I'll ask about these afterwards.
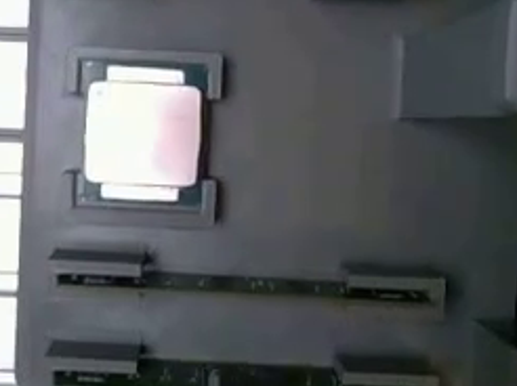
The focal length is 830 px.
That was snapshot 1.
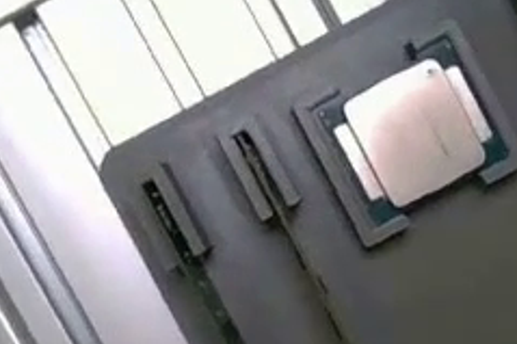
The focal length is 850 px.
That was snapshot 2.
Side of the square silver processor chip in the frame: right.
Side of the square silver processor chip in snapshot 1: left.
